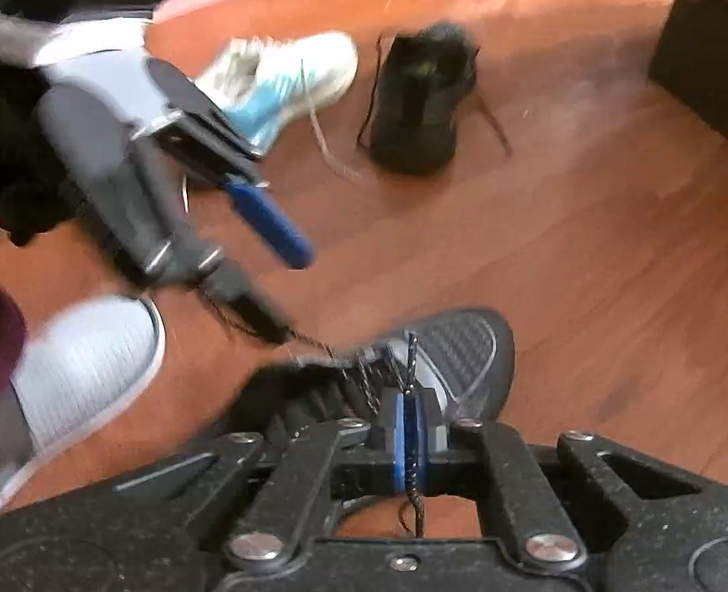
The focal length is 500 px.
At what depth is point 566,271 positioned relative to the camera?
1.452 ft

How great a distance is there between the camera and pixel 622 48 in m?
0.68

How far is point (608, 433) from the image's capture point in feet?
1.17

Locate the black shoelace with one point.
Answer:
(411, 363)

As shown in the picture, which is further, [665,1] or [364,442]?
[665,1]

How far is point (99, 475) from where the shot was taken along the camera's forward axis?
34.7 centimetres

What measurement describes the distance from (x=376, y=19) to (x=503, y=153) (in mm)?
362

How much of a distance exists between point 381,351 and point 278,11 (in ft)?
2.23

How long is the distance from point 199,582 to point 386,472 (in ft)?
0.16

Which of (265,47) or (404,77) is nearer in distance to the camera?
(404,77)

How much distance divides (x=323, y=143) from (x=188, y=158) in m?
0.34

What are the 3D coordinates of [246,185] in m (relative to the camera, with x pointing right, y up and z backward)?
(-0.057, 0.053, -0.231)

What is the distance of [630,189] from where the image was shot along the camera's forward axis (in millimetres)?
501

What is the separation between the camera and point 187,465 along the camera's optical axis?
0.08 m

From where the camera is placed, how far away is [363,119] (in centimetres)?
56.6

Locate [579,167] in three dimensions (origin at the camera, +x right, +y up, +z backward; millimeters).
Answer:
(244, 147, -518)

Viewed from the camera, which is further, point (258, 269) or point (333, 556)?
point (258, 269)

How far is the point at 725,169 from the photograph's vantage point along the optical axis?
1.719 ft
